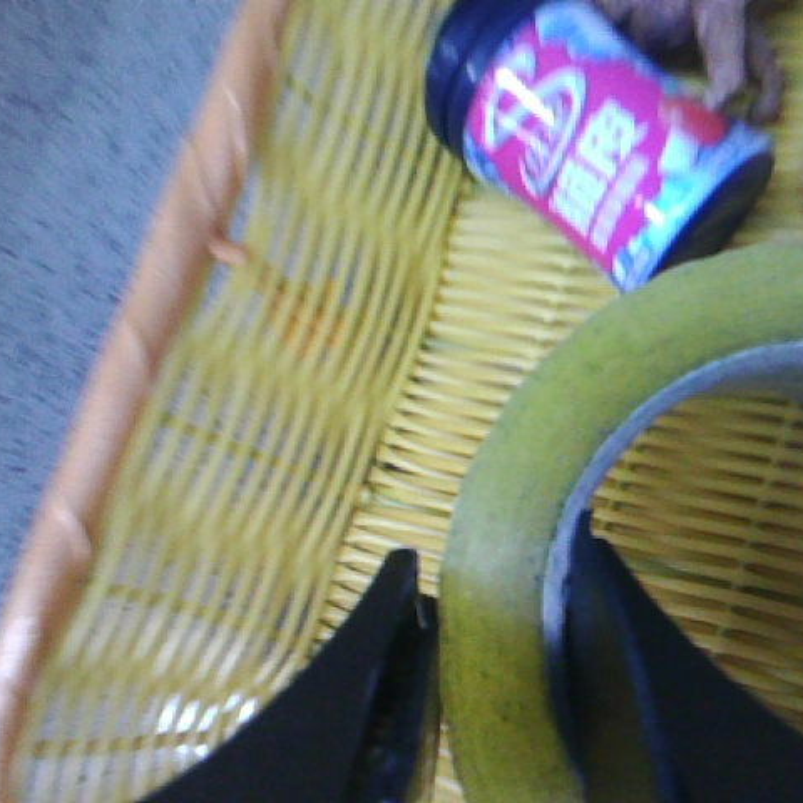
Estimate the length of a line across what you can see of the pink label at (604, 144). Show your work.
Physical span: about 5.4 cm
Edge pixels: (494, 60), (669, 194)
Span in pixels = sqrt((669 - 494)^2 + (194 - 60)^2) = 220 px
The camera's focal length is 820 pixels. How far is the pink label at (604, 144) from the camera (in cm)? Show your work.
Depth = focal length * physical span / span in pixels = 820 * 5.4 / 220 = 20.1 cm
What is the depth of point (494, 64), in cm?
19.9
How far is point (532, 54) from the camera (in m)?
0.196
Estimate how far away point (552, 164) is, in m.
0.198
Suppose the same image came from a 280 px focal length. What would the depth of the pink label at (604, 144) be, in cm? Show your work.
Depth = focal length * physical span / span in pixels = 280 * 5.4 / 220 = 6.9 cm
